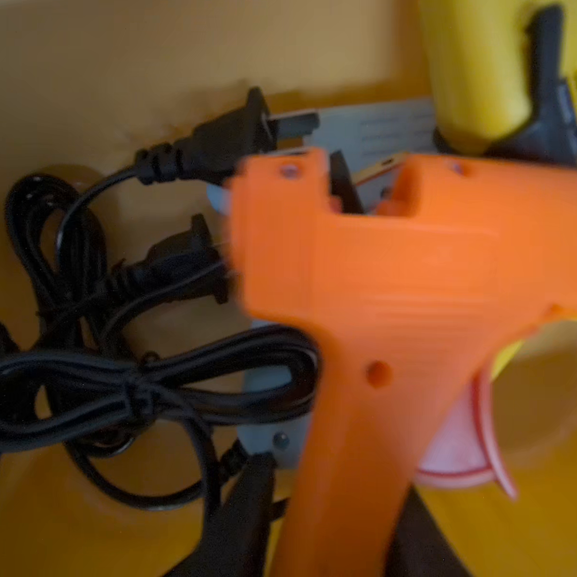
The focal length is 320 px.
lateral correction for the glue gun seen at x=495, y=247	right
